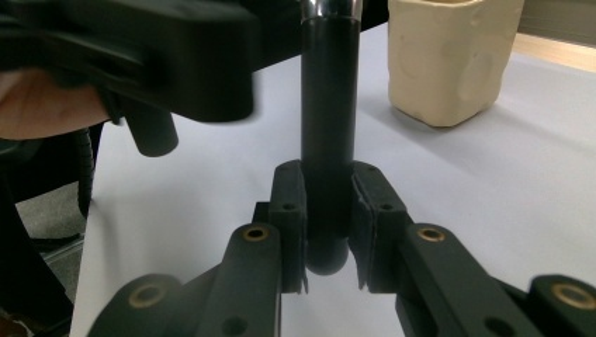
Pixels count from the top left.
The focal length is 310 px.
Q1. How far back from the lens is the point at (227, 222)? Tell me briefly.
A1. The point at (227, 222) appears at a camera distance of 24.6 centimetres.

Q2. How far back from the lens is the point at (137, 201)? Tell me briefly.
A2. The point at (137, 201) appears at a camera distance of 29.0 centimetres.

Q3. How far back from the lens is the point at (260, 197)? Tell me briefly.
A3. The point at (260, 197) appears at a camera distance of 26.0 centimetres.

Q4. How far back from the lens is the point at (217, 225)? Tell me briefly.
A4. The point at (217, 225) appears at a camera distance of 24.7 centimetres.

